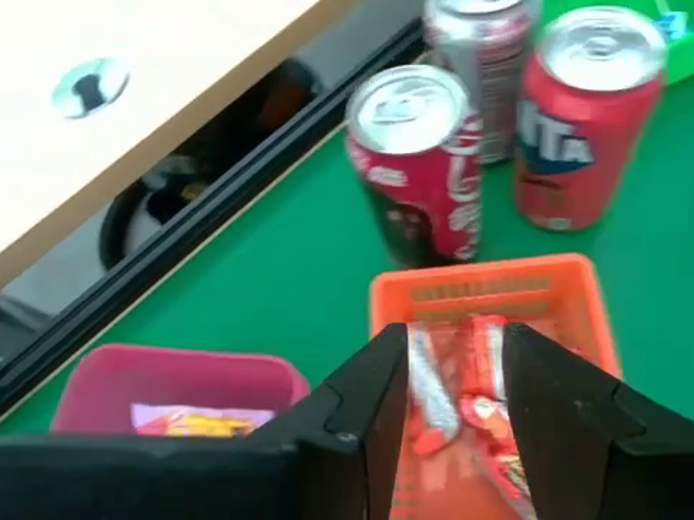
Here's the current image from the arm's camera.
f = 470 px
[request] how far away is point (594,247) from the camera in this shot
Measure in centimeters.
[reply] Its depth is about 28.7 centimeters.
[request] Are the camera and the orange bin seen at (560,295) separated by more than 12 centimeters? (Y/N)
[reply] Y
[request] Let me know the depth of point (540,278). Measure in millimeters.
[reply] About 241 millimeters.
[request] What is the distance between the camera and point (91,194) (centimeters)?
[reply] 40.1 centimeters or so.
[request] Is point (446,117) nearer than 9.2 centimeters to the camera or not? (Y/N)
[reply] N
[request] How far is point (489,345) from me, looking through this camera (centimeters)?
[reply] I'd estimate 25.1 centimeters.
